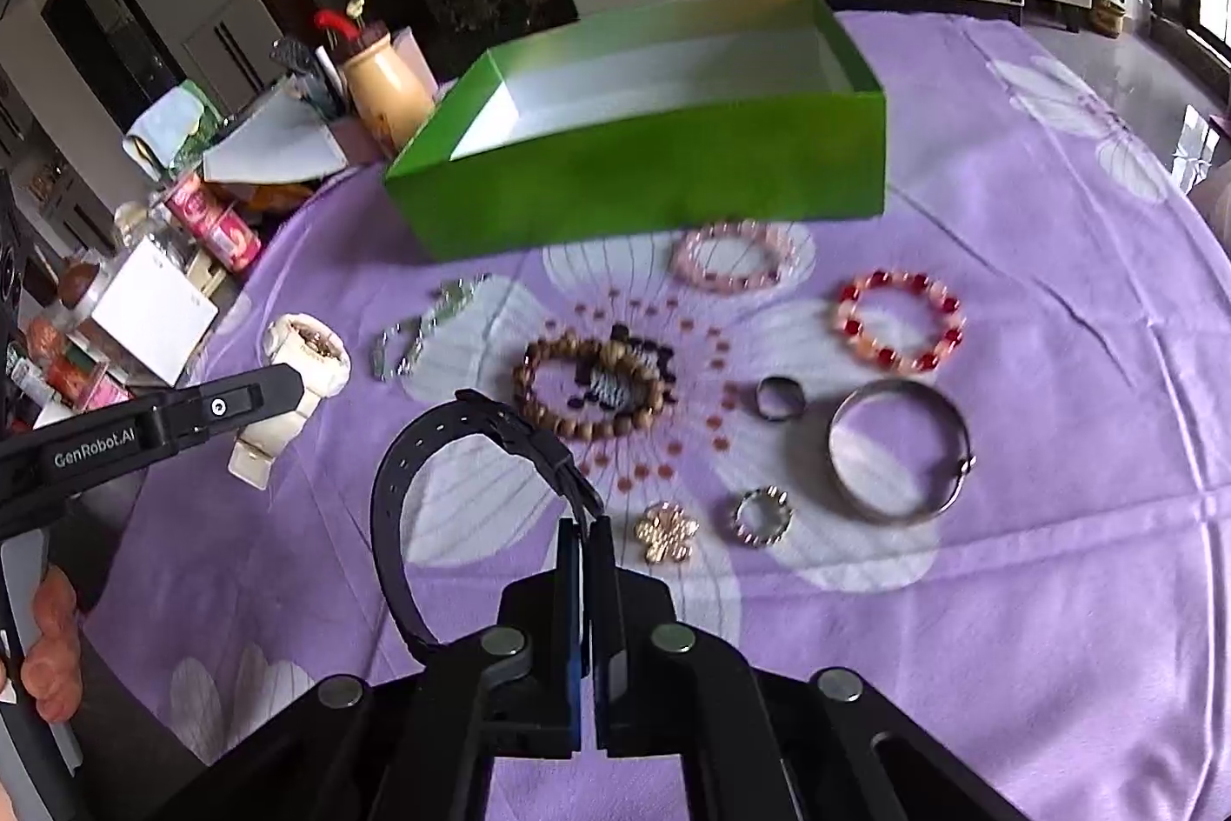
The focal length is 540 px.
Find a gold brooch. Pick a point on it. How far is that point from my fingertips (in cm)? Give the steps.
Where the fingertips would meet: pixel (591, 545), depth ~ 12.9 cm
Gold brooch: pixel (664, 528), depth ~ 18.0 cm
Forward = object depth - fingertip depth = 18.0 - 12.9 = 5.1 cm
Right of the fingertips ~ 2.6 cm
Down from the fingertips ~ 0.9 cm
Total distance = sqrt(forward**2 + right**2 + down**2) = sqrt(5.1**2 + 2.6**2 + 0.9**2) = 5.8 cm
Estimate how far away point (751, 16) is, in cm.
31.6
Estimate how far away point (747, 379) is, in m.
0.216
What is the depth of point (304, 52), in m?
0.505
